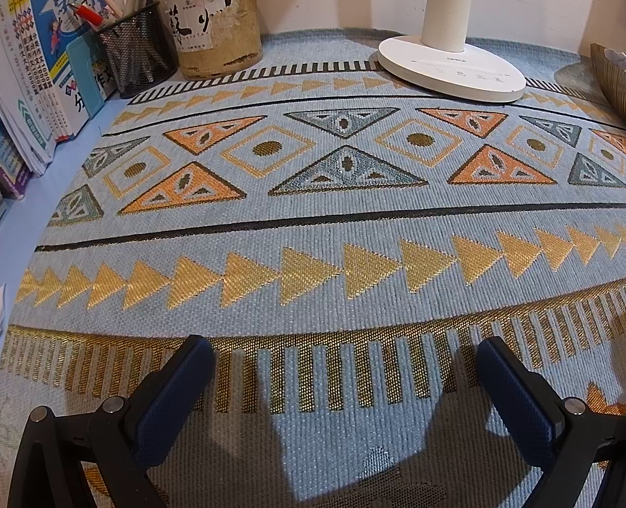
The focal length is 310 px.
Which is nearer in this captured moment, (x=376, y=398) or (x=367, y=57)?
(x=376, y=398)

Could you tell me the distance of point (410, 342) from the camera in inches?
4.13

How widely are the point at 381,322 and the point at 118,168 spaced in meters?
0.209

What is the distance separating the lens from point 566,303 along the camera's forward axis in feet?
0.341

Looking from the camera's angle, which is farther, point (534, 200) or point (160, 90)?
point (160, 90)

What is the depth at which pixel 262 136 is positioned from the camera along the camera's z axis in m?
0.192

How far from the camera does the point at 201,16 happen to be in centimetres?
21.5

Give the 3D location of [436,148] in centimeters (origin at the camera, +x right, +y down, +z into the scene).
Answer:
(7.5, -6.5, 17.3)

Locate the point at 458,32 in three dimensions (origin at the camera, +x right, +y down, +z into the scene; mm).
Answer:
(145, -232, 236)

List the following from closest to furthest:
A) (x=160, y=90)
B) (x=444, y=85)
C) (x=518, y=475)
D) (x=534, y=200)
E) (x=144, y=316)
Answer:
(x=518, y=475) < (x=144, y=316) < (x=534, y=200) < (x=444, y=85) < (x=160, y=90)

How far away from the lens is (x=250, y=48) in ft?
0.875

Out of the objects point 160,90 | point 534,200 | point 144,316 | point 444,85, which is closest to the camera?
point 144,316

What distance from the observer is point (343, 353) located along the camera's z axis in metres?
0.105

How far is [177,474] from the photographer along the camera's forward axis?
8.1cm

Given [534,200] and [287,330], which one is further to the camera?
[534,200]

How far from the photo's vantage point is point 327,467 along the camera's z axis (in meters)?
0.082

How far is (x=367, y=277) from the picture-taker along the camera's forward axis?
0.405ft

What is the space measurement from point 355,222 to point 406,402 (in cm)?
8.1

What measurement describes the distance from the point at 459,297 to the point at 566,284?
0.197 feet

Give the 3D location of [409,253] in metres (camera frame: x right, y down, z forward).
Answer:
(0.041, 0.000, 0.128)

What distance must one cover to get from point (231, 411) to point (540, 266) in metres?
0.144

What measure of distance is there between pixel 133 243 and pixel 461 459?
6.88 inches

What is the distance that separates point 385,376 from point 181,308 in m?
0.085
